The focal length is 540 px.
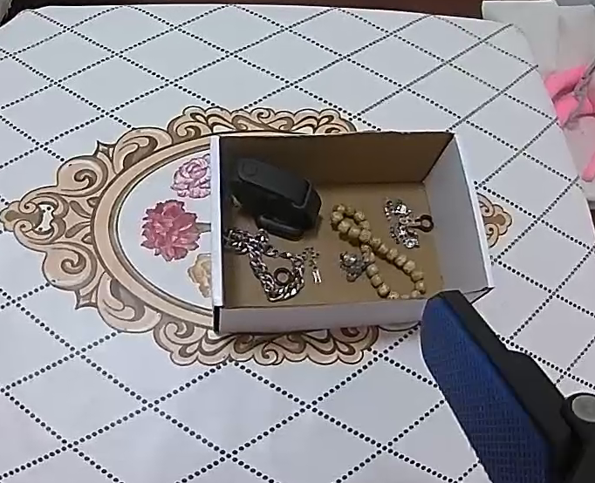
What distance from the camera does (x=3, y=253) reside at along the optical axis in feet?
1.209

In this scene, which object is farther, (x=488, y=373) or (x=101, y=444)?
(x=101, y=444)

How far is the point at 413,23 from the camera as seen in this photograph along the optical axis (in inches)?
20.33

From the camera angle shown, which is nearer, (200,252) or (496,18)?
(200,252)

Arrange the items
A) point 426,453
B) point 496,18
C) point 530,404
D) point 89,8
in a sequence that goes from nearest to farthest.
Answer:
point 530,404, point 426,453, point 89,8, point 496,18

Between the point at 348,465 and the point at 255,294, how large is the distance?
14.3 cm

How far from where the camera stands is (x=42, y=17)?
0.459m

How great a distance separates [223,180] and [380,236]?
0.428ft

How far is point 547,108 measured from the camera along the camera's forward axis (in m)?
0.498

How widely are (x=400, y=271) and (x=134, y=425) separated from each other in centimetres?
22.3

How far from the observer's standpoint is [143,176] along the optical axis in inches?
16.22

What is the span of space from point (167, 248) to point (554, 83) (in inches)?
29.11

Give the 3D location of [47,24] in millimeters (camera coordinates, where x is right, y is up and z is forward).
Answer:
(-244, 210, 455)

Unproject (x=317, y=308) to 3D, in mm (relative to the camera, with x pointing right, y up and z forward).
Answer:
(12, -40, 322)

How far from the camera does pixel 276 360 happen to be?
37.4 centimetres

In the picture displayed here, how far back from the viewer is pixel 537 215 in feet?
1.469

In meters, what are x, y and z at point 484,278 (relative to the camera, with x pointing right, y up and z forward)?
(0.125, -0.028, 0.344)

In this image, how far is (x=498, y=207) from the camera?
0.446 meters

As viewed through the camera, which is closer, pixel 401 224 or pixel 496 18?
pixel 401 224

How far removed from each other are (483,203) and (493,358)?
0.375 m

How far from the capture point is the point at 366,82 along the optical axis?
478 mm

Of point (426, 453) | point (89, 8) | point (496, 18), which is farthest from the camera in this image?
point (496, 18)

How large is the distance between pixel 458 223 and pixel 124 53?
329 mm
